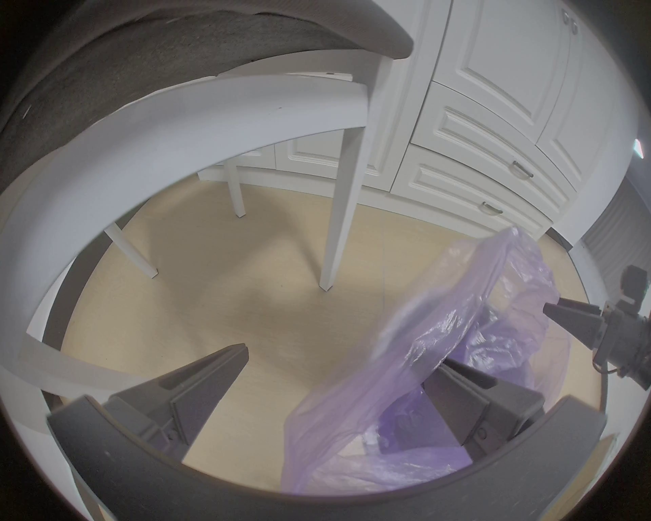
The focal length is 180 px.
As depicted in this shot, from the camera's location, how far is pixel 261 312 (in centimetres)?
37.1

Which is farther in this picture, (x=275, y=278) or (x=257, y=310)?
(x=275, y=278)

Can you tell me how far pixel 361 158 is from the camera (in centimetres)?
16.9

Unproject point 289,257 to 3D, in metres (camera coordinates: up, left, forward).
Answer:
(0.010, 0.095, 0.464)

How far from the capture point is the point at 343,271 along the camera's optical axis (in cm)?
45.8

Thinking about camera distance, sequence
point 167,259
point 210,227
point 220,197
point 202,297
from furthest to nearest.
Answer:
point 220,197 > point 210,227 > point 167,259 > point 202,297

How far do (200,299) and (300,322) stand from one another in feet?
0.826

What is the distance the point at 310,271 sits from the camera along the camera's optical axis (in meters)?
0.446

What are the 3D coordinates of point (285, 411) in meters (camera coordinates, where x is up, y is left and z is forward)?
(-0.281, 0.074, 0.263)

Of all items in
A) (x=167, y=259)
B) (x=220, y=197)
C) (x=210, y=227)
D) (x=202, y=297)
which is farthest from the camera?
(x=220, y=197)

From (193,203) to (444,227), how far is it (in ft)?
3.260

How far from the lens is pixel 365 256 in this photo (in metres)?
0.495

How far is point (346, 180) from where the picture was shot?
193 mm

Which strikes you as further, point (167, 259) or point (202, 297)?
point (167, 259)

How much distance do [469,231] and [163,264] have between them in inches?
43.51

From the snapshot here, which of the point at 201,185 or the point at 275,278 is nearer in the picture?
the point at 275,278

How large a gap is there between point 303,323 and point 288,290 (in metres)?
0.087

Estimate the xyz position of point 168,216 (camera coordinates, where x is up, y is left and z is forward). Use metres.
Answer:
(0.166, 0.581, 0.506)

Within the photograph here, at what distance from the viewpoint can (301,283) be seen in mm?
424

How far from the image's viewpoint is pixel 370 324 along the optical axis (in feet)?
1.259

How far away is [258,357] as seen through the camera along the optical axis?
0.316 metres

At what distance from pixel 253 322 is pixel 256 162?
1.723 ft

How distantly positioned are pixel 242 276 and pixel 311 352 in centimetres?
24.6
